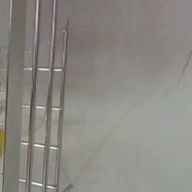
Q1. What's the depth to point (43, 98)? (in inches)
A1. around 12.5 in

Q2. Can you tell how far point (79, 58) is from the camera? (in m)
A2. around 0.300 m

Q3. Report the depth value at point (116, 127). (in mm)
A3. around 289 mm

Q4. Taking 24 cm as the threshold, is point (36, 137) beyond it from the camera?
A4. yes

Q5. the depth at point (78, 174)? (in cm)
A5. around 30.6 cm

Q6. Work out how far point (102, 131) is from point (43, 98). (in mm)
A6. around 61 mm

